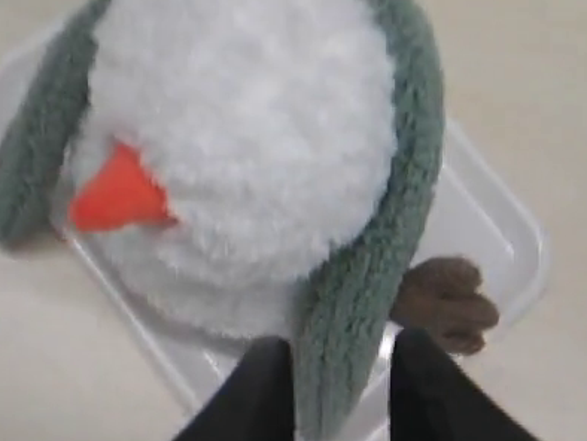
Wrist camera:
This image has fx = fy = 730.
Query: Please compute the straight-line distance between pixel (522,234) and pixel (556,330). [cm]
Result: They're about 5.3 cm apart.
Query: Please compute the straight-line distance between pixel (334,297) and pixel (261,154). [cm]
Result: They're about 7.6 cm apart.
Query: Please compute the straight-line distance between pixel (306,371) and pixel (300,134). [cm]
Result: They're about 11.9 cm apart.
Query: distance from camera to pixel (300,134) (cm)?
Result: The camera is 21.1 cm from pixel (300,134).
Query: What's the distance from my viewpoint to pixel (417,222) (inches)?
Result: Depth: 9.7 in.
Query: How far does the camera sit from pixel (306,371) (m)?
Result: 0.293 m from the camera.
